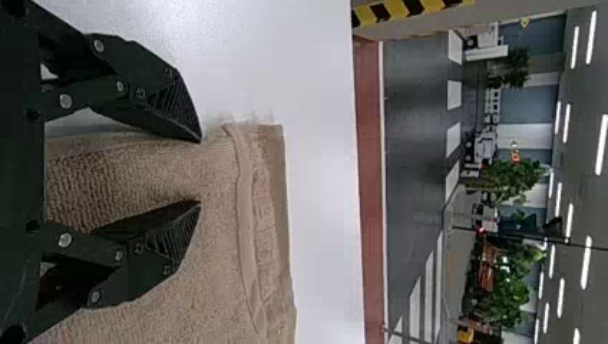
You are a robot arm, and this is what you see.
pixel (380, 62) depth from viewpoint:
281.9 cm.
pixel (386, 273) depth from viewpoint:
331.5 cm.
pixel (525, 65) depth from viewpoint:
1173.0 cm.
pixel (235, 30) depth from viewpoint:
24.1 cm.
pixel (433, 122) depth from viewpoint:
484.4 cm.
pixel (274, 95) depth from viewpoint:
28.0 cm.
